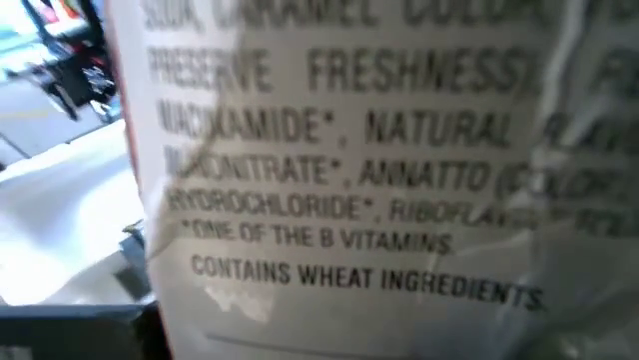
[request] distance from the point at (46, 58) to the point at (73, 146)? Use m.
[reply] Going straight from the point at (46, 58) to the point at (73, 146) covers 2.73 meters.
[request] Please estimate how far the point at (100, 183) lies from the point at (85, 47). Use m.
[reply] Taking depth into account, the point at (100, 183) and the point at (85, 47) are 2.70 meters apart.
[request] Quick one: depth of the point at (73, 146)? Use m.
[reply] From the lens, the point at (73, 146) is about 4.03 meters away.
